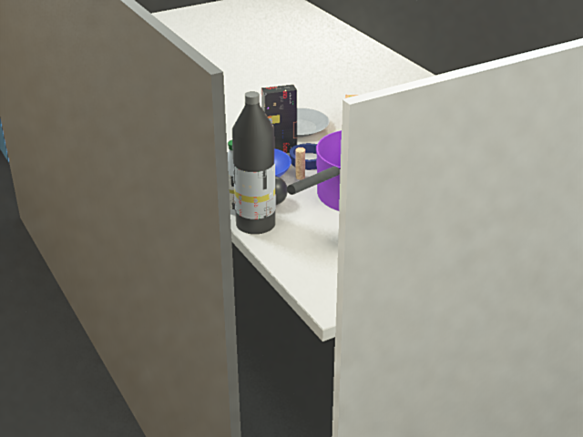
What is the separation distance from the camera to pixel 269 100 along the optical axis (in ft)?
7.043

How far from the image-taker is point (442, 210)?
154.8cm

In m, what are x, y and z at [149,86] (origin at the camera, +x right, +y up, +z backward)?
(-0.242, 0.225, -1.523)

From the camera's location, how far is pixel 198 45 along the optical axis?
9.333 ft

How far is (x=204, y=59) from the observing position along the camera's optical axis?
51.70 inches

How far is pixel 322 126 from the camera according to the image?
7.650 feet

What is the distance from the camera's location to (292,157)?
217.1cm

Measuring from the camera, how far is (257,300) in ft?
9.230

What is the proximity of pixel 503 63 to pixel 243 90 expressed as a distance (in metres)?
1.201

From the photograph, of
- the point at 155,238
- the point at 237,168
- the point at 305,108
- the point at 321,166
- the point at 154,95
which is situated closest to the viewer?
the point at 154,95

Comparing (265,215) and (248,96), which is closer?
(248,96)

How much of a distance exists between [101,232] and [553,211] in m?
1.053

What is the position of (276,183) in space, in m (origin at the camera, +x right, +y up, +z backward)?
(-0.034, 0.078, -1.991)

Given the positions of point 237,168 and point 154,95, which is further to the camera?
point 237,168

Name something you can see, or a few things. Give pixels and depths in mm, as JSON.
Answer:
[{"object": "cylinder", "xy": [300, 163], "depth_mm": 2101}]

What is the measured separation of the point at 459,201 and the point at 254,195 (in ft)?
1.602

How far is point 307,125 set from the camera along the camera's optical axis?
7.741 ft

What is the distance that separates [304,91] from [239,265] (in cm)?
70.5
